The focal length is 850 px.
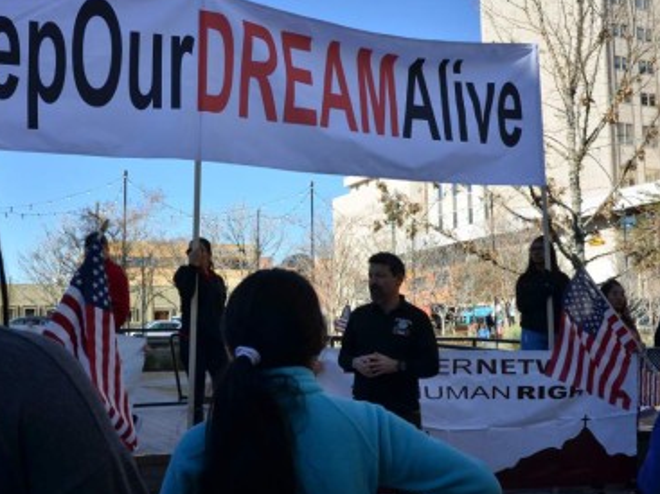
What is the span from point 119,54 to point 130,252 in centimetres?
3696

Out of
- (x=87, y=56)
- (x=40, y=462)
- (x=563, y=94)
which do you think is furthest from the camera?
(x=563, y=94)

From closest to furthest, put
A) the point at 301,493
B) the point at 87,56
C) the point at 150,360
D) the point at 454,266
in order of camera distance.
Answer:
the point at 301,493 < the point at 87,56 < the point at 150,360 < the point at 454,266

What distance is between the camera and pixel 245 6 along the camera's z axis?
6229 millimetres

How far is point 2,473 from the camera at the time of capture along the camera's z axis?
108cm

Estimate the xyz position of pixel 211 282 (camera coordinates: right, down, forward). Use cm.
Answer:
(-112, 34, 802)

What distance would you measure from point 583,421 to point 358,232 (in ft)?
145

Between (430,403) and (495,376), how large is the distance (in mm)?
631

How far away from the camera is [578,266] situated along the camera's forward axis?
27.4 ft

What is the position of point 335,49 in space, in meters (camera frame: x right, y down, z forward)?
(0.04, -1.52, 6.61)

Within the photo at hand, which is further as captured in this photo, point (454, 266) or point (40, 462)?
point (454, 266)

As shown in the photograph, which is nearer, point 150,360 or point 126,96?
point 126,96

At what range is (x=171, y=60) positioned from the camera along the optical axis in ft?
19.2

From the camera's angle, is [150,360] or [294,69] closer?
[294,69]

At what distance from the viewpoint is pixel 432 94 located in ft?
22.7

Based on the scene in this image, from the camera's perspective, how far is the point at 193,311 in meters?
5.52

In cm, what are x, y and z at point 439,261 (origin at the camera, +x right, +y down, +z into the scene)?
(542, 72, 4266)

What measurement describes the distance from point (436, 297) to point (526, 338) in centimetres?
4096

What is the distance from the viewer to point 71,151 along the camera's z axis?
540cm

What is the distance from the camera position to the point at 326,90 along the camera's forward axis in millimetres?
6437

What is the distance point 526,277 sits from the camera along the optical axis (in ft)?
26.0

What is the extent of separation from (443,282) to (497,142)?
40.0 m

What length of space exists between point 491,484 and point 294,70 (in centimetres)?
478
